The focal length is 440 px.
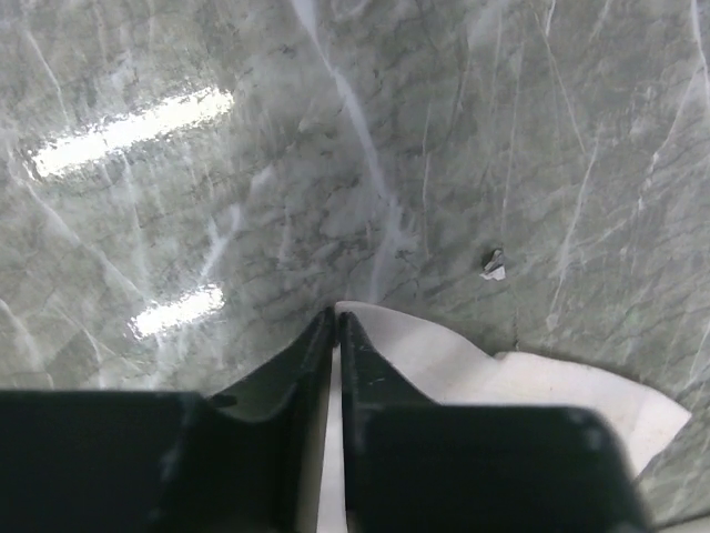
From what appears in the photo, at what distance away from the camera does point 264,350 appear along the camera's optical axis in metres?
0.154

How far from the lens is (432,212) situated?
14.4 cm

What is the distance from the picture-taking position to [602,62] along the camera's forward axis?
0.134 metres

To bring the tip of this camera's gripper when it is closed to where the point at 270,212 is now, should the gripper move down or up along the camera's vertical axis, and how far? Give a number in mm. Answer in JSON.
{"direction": "up", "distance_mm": 35}

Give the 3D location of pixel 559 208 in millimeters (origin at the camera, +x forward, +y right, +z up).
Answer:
(151, 72, 21)

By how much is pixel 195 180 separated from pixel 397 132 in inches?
2.44

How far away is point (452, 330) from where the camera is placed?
0.536ft

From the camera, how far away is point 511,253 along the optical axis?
6.10 inches

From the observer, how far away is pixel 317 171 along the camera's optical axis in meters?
0.132

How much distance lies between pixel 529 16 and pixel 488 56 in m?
0.016

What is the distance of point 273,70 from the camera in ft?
0.392

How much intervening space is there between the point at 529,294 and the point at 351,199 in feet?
0.257

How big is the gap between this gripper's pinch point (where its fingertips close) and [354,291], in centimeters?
1.2

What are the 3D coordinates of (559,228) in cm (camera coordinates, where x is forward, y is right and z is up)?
(15.4, 7.3, 1.5)

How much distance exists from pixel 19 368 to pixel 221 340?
0.214 feet

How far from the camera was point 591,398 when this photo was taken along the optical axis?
186mm

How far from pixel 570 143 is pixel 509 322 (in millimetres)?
67

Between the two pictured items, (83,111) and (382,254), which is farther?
(382,254)

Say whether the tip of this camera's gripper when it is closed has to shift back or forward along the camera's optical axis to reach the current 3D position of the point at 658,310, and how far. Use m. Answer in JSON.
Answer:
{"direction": "forward", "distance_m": 0.028}

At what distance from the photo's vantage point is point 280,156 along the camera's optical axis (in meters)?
0.129

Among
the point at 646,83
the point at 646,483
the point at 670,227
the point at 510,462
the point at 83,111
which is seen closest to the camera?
the point at 510,462

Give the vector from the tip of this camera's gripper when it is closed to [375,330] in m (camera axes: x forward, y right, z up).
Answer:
(0.007, 0.014, -0.004)

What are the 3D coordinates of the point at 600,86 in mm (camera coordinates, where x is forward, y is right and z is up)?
(136, 79, 58)

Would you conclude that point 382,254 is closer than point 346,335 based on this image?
No

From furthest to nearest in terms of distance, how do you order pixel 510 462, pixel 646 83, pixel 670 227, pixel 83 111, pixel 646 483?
1. pixel 646 483
2. pixel 670 227
3. pixel 646 83
4. pixel 83 111
5. pixel 510 462

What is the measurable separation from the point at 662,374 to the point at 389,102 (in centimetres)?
17.2

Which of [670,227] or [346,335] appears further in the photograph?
[670,227]
